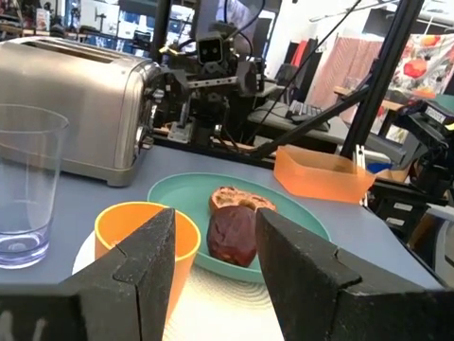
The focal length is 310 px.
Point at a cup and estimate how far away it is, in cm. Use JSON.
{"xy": [13, 134], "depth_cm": 24.9}
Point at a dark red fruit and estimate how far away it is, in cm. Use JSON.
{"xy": [230, 233], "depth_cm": 34.1}
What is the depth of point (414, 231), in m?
0.800
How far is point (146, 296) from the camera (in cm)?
6.2
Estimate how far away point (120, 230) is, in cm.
26.0
